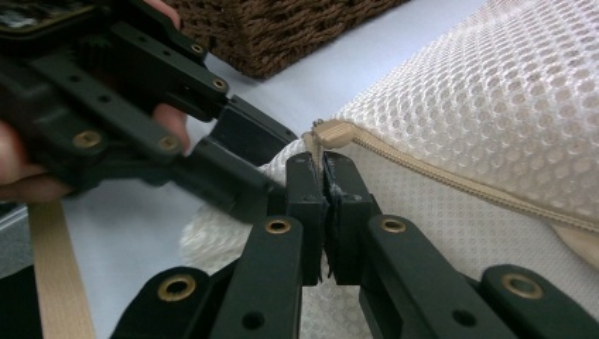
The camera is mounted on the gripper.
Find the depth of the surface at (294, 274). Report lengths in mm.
56
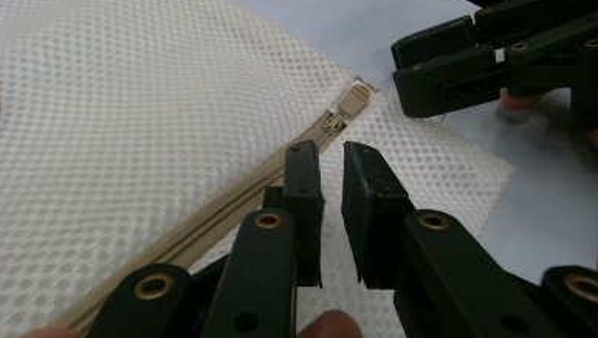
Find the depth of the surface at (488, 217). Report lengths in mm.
144
